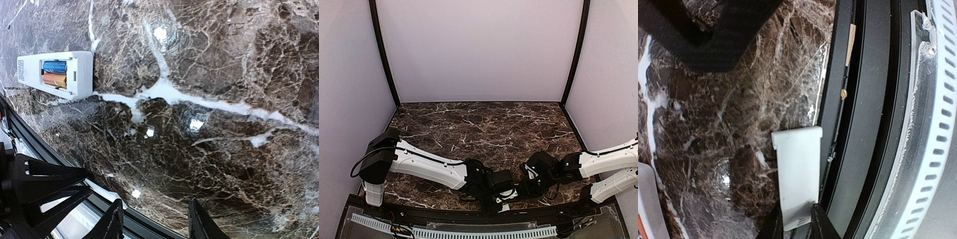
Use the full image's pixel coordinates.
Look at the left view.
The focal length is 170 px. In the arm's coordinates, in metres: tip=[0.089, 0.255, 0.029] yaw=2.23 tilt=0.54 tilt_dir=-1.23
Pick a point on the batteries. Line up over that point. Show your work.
Batteries: at (55, 66)
Spot straight below the gripper: (171, 186)
Error right in the picture ~ -0.092 m
Error up in the picture ~ 0.085 m
Picture right, in the arm's axes = (cos(yaw), sin(yaw)) = (cos(2.23), sin(2.23)) = (-0.612, 0.790)
Picture up, in the arm's axes = (-sin(yaw), cos(yaw)) = (-0.790, -0.612)
Move = error right * picture right + error up * picture up = -0.092 * (-0.612, 0.790) + 0.085 * (-0.790, -0.612) = (-0.011, -0.125) m
Goal = tip + move = (0.089, 0.255) + (-0.011, -0.125) = (0.078, 0.130) m
Length of the move = sqrt((-0.011)**2 + (-0.125)**2) = 0.125 m
Lined up to begin with (within 0.02 m)? 0.125 >= 0.02, so no
